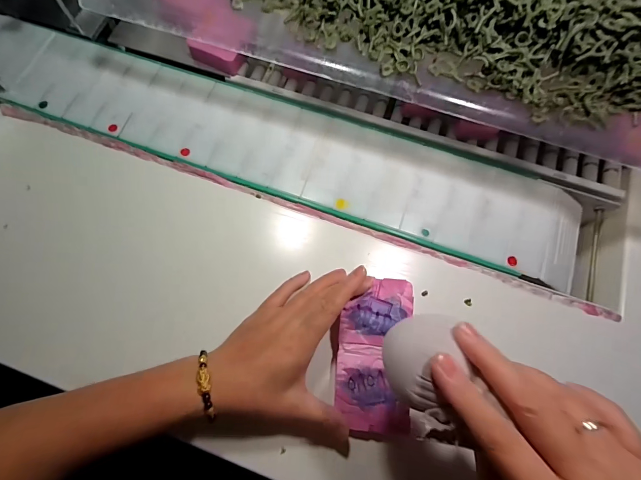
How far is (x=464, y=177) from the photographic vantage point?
389 mm

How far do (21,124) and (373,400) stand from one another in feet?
1.71

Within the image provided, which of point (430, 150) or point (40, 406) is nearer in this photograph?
point (40, 406)

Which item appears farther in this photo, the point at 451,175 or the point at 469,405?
the point at 451,175

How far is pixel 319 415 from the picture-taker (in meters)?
0.28

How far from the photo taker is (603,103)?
1.026 ft

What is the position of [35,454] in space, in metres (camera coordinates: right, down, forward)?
(-0.201, 0.152, 0.221)

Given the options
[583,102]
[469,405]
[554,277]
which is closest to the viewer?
[469,405]

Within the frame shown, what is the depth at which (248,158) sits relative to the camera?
383 millimetres

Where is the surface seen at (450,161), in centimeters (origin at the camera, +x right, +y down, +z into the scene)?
(14.9, -9.0, 39.6)

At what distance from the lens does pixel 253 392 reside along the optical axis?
0.833 ft

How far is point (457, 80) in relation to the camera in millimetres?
315

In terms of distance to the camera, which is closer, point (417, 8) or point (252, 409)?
point (252, 409)

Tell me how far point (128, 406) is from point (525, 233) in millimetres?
409

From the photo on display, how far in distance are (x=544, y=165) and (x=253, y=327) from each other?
1.243ft

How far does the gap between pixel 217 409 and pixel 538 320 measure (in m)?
0.34

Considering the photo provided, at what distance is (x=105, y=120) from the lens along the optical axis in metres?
0.39

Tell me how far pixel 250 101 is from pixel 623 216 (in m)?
0.45

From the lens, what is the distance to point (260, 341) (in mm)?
284

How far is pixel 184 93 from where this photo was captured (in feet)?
1.33

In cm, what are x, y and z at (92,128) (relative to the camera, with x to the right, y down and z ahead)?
(-27.4, -13.3, 38.9)

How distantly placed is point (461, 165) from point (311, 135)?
0.578 feet

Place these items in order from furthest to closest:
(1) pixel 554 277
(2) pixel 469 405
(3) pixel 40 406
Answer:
(1) pixel 554 277, (3) pixel 40 406, (2) pixel 469 405
